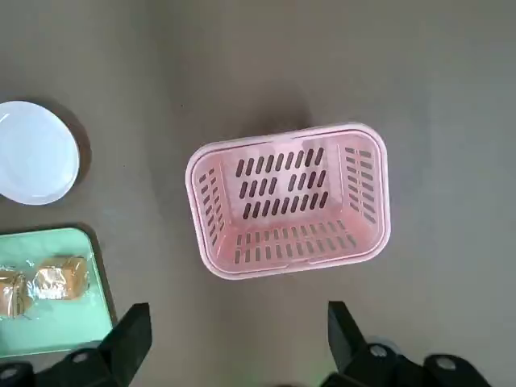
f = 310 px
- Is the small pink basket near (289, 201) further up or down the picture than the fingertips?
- The small pink basket near (289, 201) is further up in the picture.
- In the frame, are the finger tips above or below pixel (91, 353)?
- In the frame, the finger tips are above pixel (91, 353).
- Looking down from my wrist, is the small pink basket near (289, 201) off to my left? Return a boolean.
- false
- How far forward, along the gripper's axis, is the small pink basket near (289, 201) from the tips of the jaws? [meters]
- For the fingertips to be even with the small pink basket near (289, 201), the arm must advance 0.43 m.
